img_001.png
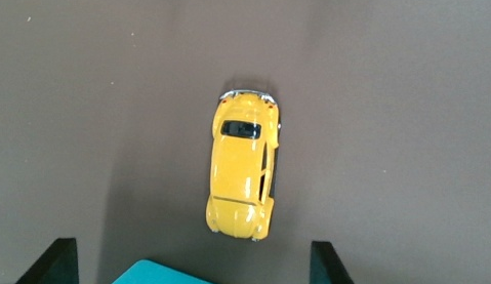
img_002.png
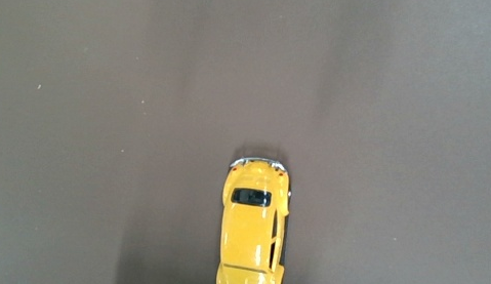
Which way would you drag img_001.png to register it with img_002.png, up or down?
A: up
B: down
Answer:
B
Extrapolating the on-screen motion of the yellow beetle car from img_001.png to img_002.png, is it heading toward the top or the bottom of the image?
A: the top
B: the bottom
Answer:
B
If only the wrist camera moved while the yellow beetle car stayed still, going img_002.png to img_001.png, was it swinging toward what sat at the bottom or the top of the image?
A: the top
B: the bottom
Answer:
B
